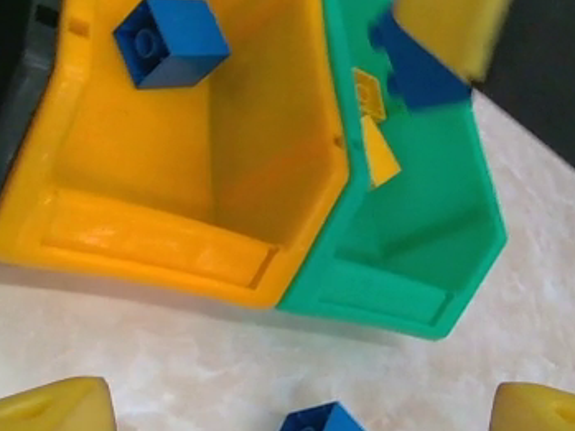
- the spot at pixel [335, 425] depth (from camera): 10.7 inches
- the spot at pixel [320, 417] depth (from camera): 11.1 inches
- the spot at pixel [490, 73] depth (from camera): 5.6 inches
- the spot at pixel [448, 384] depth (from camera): 15.3 inches
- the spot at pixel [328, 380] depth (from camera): 12.7 inches
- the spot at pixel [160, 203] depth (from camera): 11.4 inches
